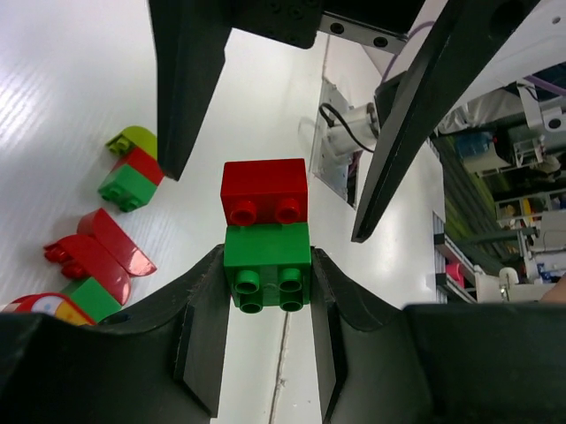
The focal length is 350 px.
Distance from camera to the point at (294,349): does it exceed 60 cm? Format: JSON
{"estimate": false}
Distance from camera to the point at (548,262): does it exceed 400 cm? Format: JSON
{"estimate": false}
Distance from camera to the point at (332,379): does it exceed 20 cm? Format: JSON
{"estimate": false}
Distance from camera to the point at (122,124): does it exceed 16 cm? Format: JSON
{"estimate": true}
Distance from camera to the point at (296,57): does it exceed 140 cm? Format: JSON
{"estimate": false}
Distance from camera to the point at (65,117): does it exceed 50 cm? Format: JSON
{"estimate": false}
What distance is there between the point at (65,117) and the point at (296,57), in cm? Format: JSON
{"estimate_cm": 38.5}
